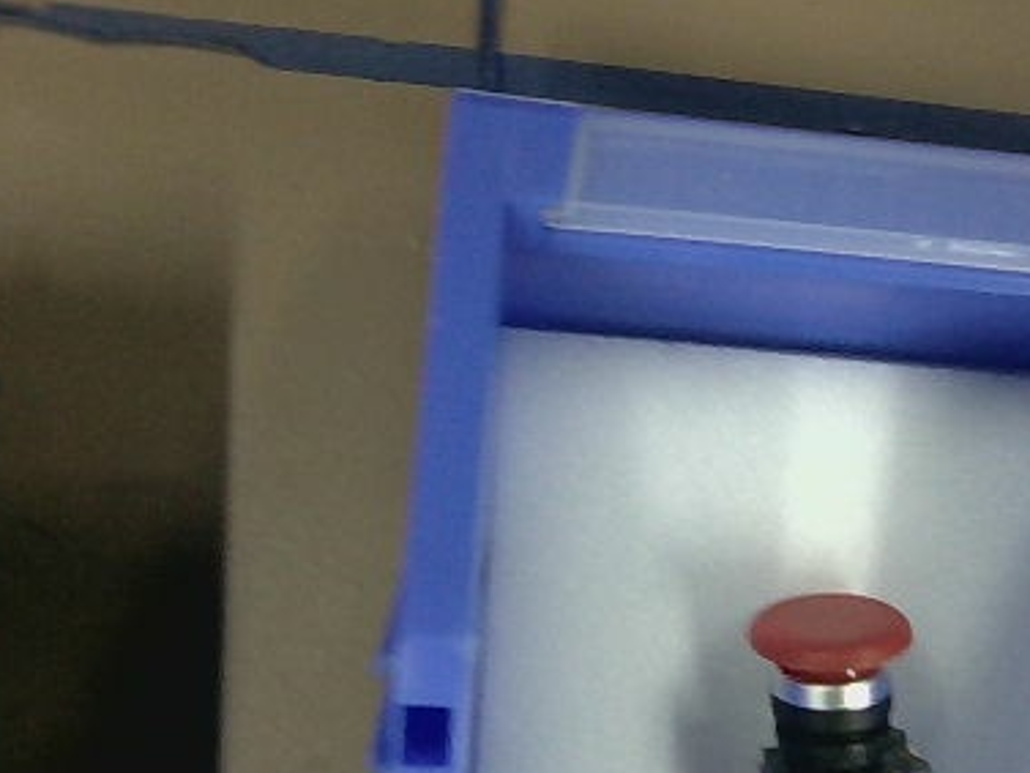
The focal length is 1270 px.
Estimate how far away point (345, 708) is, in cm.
34.0
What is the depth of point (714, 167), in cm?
27.5
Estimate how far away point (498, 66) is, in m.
0.320
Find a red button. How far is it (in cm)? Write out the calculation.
Location: (823, 637)
Endpoints: (749, 639), (911, 639)
Size in pixels = 911 - 749 = 162 px
Actual size ≈ 3.6 cm
Depth = focal length · actual size / size in pixels = 1270 · 3.6 / 162 = 28.2 cm
